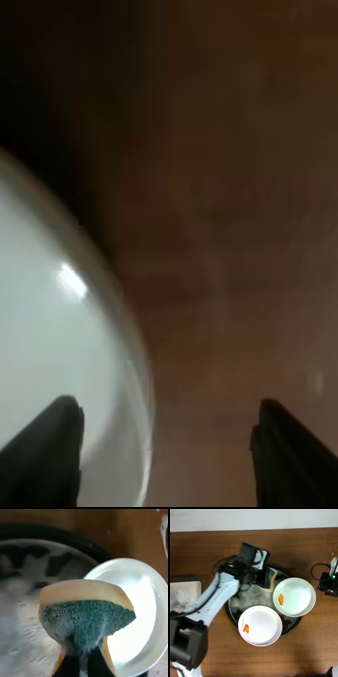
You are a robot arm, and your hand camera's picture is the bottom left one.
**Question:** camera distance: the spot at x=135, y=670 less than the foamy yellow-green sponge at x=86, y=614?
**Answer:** No

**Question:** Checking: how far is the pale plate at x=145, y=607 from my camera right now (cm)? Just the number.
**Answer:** 27.8

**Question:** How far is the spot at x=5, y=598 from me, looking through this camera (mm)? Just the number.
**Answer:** 196

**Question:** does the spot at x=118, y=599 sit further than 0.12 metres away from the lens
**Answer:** No

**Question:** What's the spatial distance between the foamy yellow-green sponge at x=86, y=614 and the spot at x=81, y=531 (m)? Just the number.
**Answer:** 0.213

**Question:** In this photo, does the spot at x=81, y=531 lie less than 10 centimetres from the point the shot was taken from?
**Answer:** No

